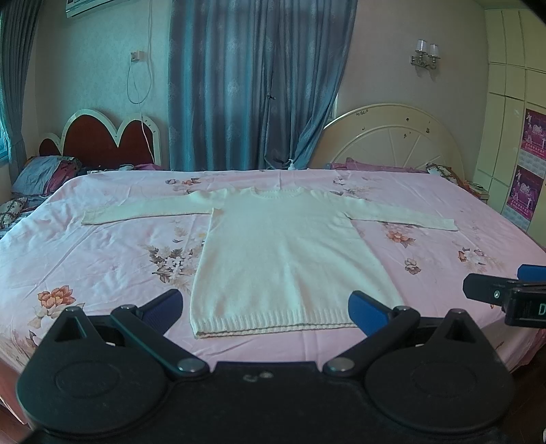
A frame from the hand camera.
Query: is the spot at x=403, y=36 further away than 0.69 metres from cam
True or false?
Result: True
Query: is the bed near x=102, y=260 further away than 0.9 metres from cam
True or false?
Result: False
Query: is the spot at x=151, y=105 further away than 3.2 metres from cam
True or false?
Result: False
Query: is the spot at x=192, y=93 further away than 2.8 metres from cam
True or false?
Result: False
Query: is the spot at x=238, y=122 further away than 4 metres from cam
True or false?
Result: False
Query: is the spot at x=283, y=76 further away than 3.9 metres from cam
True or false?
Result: False
